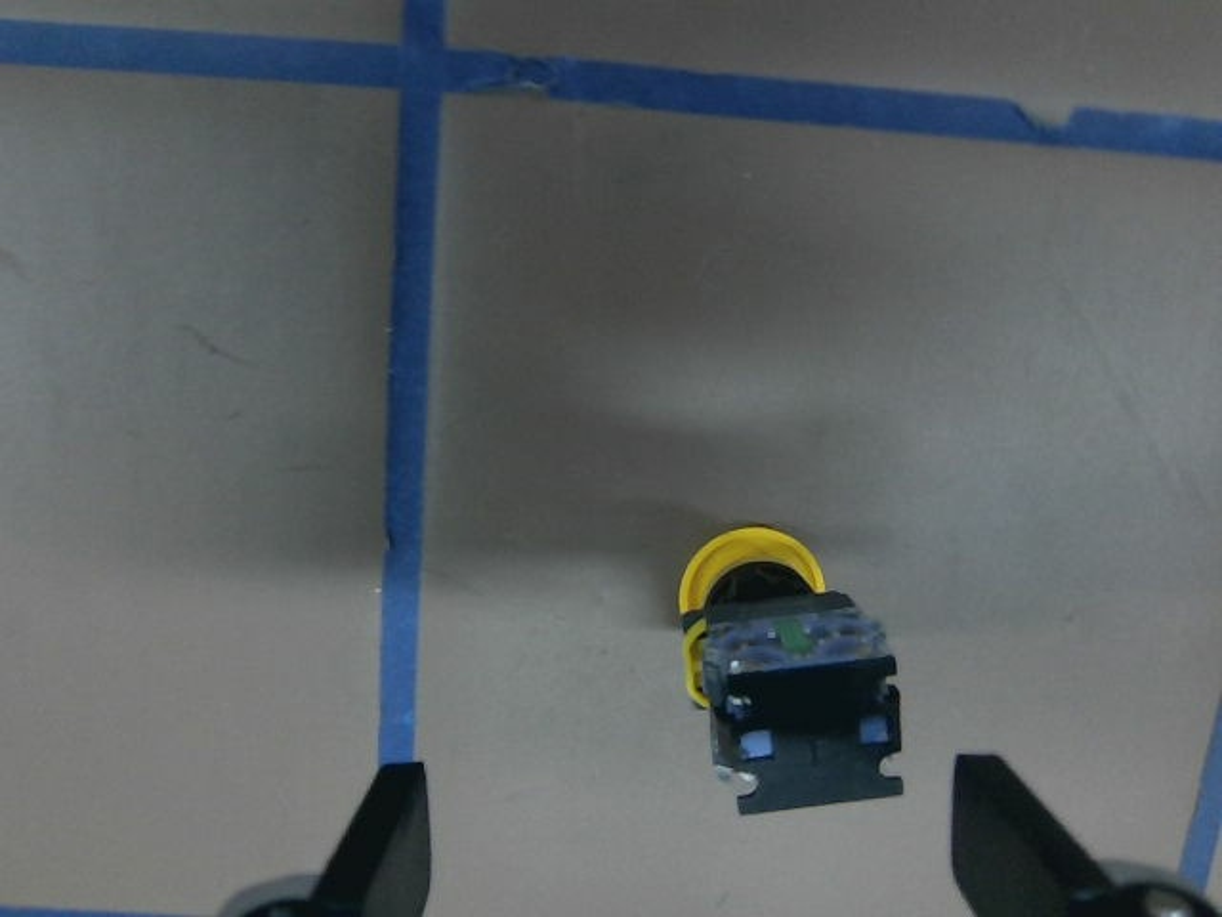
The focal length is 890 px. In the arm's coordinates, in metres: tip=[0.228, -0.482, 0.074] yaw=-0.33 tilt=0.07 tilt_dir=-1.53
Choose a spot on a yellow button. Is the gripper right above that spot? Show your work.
Yellow button: pixel (791, 671)
Going straight down, the gripper lands at: (655, 616)
Error right in the picture ≈ 0.021 m
Error up in the picture ≈ 0.015 m (measured in the arm's xy plane; from this camera angle, the point appears below the landing spot)
Picture right, in the arm's axes = (cos(yaw), sin(yaw)) = (cos(-0.33), sin(-0.33)) = (0.946, -0.324)
Picture up, in the arm's axes = (-sin(yaw), cos(yaw)) = (0.324, 0.946)
Move = error right × picture right + error up × picture up = 0.021 × (0.946, -0.324) + 0.015 × (0.324, 0.946) = (0.025, 0.007) m
Target = tip + move = (0.228, -0.482) + (0.025, 0.007) = (0.253, -0.475) m
Distance to move = √(0.025² + 0.007²) = 0.026 m
Lined up (within 0.02 m)? 0.026 ≥ 0.02, so no
